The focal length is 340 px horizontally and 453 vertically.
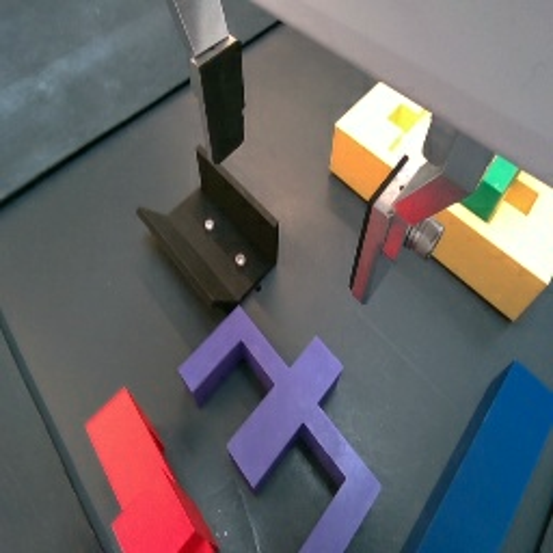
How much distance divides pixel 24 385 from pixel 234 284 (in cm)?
19.4

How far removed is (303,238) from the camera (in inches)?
14.63

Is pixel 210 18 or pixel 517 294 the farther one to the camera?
pixel 517 294

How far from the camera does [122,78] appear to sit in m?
0.45

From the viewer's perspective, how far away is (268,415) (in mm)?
258

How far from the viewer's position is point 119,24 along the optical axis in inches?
17.67

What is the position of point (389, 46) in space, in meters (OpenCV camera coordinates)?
(0.023, -0.033, 0.064)

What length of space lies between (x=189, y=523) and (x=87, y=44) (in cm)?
45.7

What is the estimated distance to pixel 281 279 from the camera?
1.143ft

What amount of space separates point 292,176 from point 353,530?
0.29m

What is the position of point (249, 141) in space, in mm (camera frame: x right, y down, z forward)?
(-27, -133, 442)

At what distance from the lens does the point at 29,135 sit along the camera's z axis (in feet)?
1.32

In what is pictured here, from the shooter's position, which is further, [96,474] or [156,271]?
[156,271]

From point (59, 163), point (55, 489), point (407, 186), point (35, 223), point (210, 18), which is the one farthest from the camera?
point (59, 163)

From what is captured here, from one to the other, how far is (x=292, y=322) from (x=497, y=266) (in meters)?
0.19

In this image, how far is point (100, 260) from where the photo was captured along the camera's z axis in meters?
0.36

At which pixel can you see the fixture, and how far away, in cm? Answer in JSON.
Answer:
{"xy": [212, 234], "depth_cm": 36.6}

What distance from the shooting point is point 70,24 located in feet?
1.38
